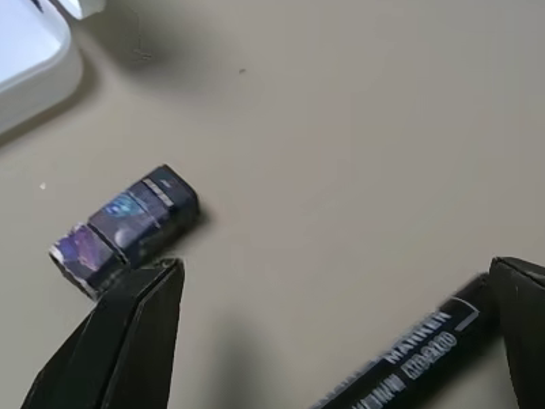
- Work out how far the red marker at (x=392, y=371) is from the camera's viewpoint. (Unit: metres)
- approximately 0.138 metres
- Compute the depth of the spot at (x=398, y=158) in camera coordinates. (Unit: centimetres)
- approximately 18.7 centimetres
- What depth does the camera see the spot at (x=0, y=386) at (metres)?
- approximately 0.144 metres
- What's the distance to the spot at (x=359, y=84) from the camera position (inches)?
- approximately 7.9 inches
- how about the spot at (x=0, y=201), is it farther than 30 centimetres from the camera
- no
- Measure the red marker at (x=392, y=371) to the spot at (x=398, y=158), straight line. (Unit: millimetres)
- approximately 78 millimetres
